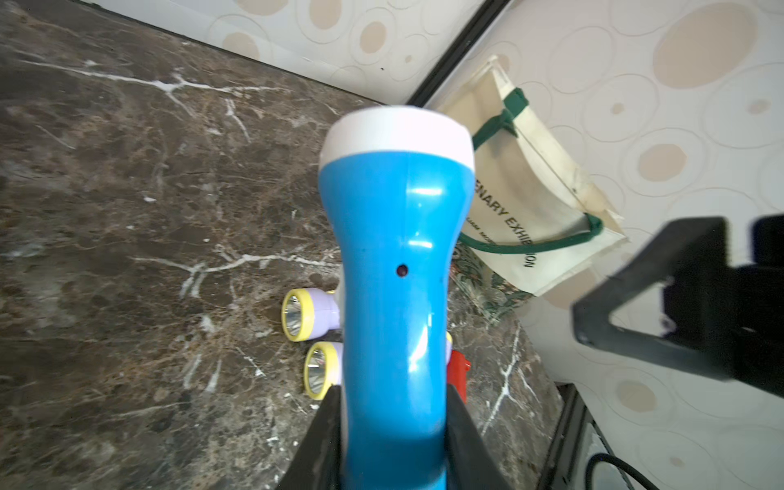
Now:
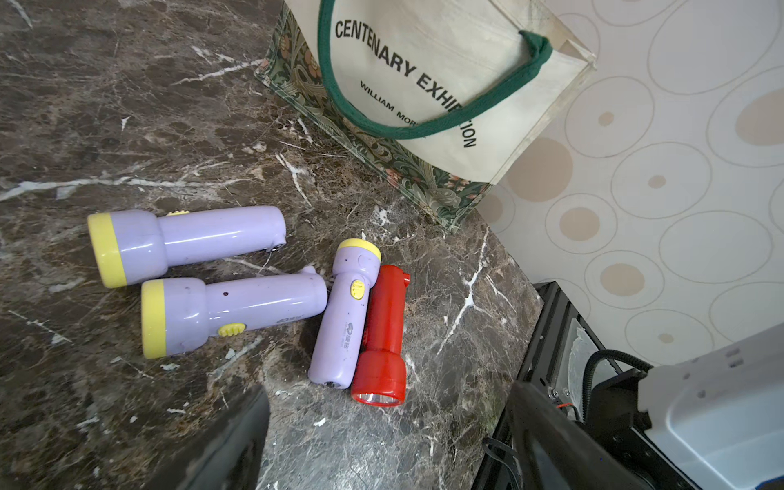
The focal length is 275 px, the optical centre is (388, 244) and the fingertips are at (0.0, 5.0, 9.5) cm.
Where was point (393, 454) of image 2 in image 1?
out of view
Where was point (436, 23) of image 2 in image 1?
[531, 195]
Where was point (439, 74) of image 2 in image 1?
[523, 221]
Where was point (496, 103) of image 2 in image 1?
[558, 248]
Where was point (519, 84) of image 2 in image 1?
[578, 242]
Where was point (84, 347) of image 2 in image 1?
[271, 382]
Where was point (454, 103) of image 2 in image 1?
[527, 238]
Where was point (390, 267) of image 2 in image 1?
[456, 352]
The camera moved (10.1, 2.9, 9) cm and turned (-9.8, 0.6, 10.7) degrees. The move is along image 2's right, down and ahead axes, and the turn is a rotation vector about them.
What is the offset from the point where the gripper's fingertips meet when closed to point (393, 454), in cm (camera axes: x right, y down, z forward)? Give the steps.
Same point in image 1: out of view, so can't triangulate
Depth ≈ 23.7 cm
Right of the camera ≈ 0.5 cm
Down from the camera ≈ 17.0 cm
Offset = (right, down, depth) - fingertips = (0.5, 17.0, 23.7) - (0.0, 5.0, 9.5) = (0.5, 12.0, 14.2) cm
Would the fingertips close on that exact spot? no
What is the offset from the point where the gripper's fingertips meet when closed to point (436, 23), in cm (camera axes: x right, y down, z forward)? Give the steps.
Same point in image 1: (531, 195)
Lens distortion: small, but non-square pixels can throw off triangulation
Depth ≈ 22.4 cm
Right of the camera ≈ 3.9 cm
Down from the camera ≈ -16.9 cm
Offset = (right, down, depth) - fingertips = (3.9, -16.9, 22.4) - (0.0, 5.0, 9.5) = (3.9, -21.9, 12.9) cm
Would the fingertips close on that exact spot? no
